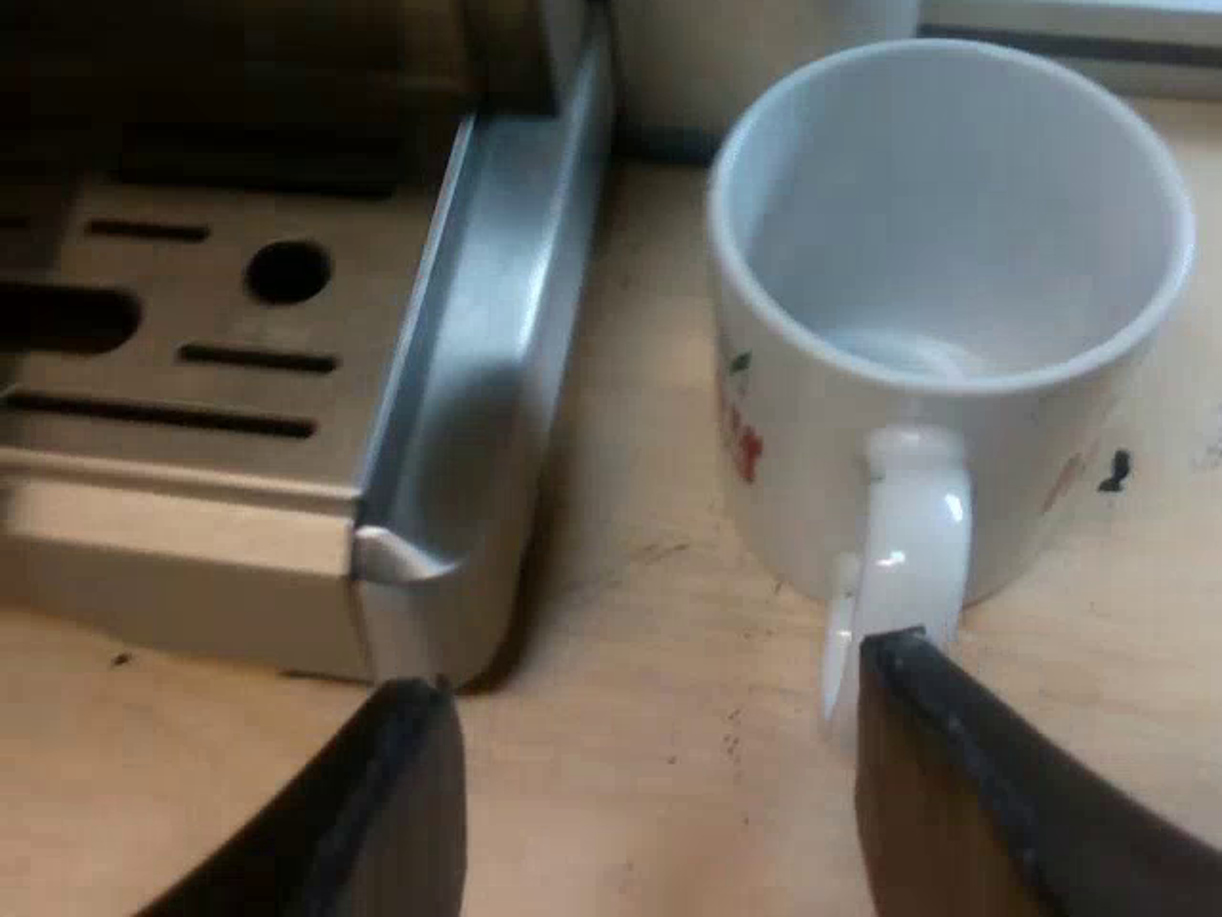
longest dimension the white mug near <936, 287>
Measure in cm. 11.9 centimeters
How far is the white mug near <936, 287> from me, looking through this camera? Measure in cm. 27.3 centimeters
